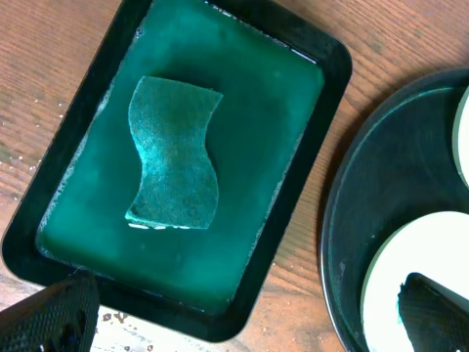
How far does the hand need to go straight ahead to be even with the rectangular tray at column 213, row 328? 4.7 inches
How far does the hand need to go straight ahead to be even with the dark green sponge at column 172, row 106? 7.4 inches
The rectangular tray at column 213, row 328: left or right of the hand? left
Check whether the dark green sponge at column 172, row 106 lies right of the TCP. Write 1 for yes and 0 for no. 0
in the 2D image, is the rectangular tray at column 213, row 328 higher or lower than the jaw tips lower
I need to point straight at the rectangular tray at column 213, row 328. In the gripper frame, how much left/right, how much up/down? left by 1.2 inches and down by 6.6 inches
